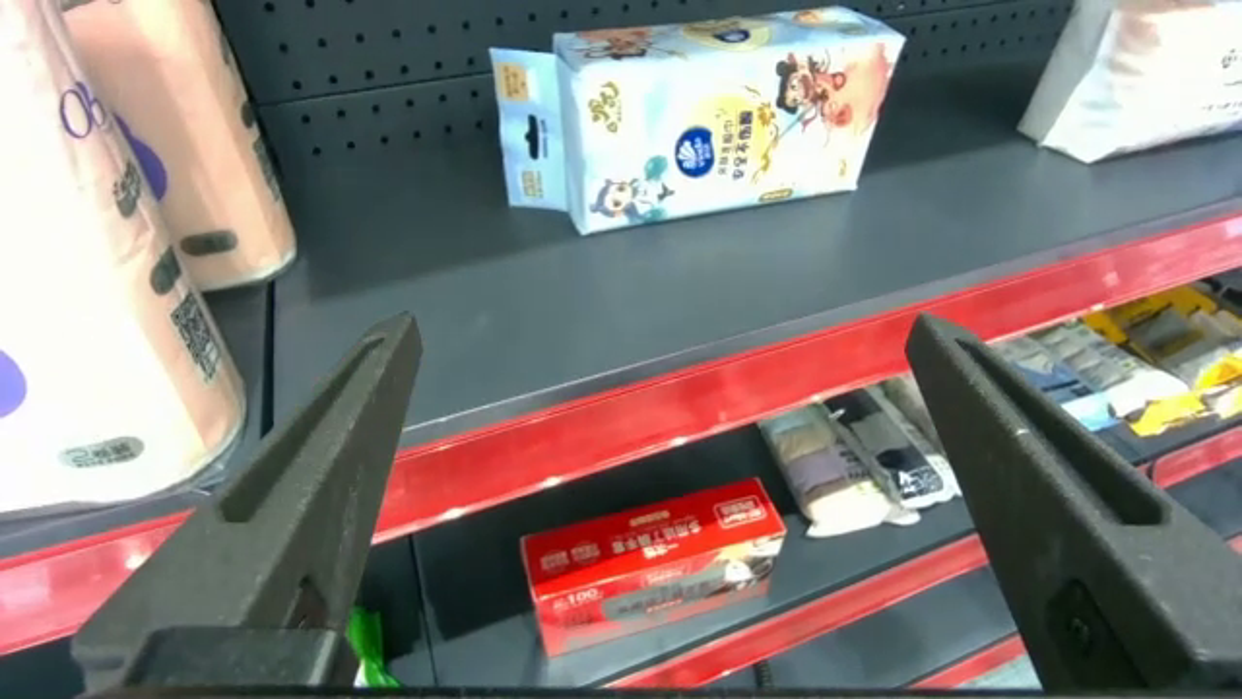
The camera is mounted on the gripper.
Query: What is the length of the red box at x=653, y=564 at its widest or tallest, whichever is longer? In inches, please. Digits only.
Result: 9.3
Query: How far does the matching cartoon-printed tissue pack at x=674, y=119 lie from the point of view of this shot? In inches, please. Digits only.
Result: 14.7
